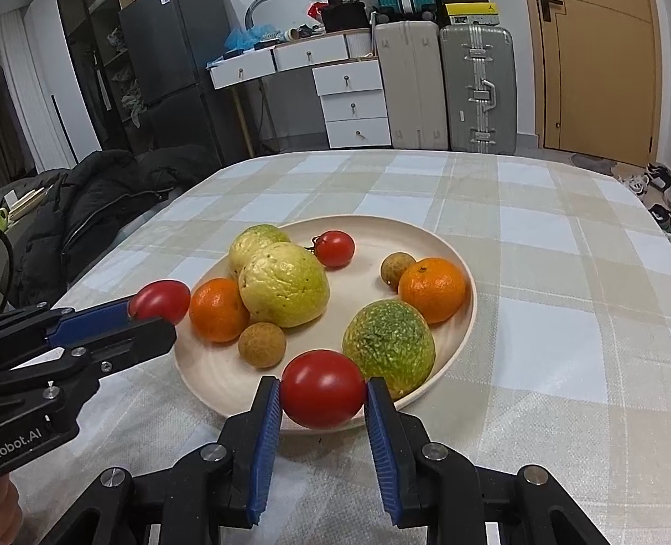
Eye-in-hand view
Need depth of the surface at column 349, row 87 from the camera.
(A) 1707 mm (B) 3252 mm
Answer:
A
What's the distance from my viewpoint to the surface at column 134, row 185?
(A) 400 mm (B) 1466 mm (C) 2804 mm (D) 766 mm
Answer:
D
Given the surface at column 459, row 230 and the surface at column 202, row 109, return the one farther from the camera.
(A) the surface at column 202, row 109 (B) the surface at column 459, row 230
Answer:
A
